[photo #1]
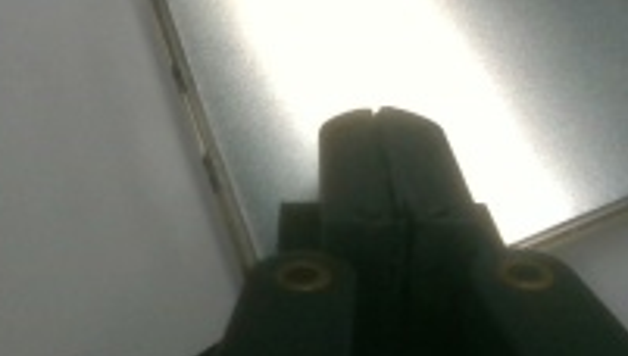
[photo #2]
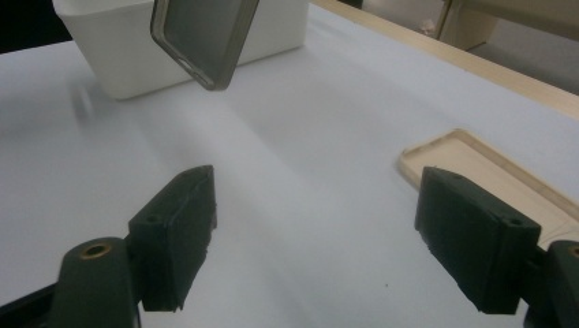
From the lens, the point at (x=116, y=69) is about 30 cm away.
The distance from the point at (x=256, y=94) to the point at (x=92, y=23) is 16 cm.
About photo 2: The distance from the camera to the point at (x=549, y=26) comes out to 127 cm.
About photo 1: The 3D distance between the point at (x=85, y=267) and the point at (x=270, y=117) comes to 4 cm.
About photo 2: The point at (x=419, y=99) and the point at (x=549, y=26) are 146 cm apart.
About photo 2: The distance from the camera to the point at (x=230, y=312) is 18 cm.
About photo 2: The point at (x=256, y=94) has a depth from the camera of 34 cm.
